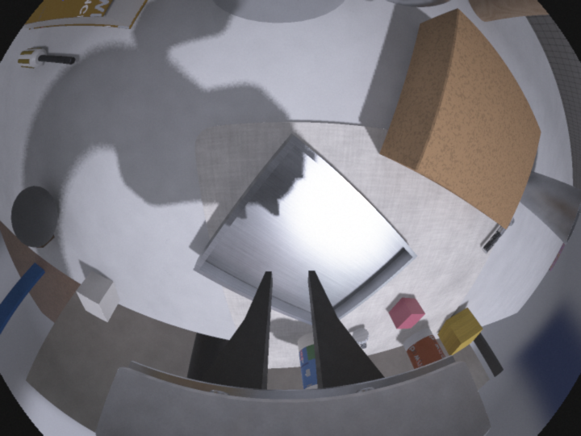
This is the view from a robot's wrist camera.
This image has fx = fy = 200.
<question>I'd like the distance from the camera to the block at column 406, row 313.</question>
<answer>17.2 cm.</answer>
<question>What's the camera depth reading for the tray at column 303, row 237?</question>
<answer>13.5 cm.</answer>
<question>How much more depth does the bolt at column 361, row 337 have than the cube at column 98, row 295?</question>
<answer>6.6 cm.</answer>
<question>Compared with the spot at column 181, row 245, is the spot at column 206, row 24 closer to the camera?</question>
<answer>Yes.</answer>
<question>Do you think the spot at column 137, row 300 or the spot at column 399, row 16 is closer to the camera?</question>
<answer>The spot at column 399, row 16.</answer>
